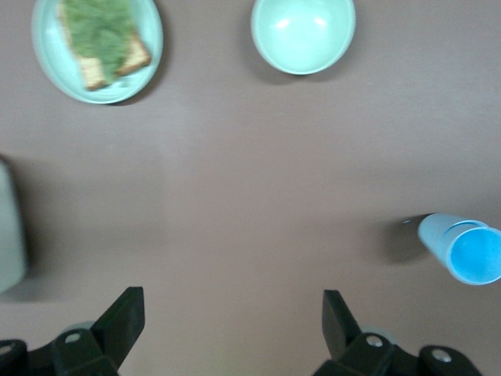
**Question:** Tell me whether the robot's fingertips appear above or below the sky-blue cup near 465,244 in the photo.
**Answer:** below

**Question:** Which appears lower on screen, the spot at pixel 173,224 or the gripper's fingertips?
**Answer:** the gripper's fingertips

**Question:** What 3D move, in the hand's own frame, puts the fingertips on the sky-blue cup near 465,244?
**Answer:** right 33.1 cm, then down 4.4 cm, then forward 28.8 cm

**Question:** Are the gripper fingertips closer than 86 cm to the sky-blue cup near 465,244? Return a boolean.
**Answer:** true

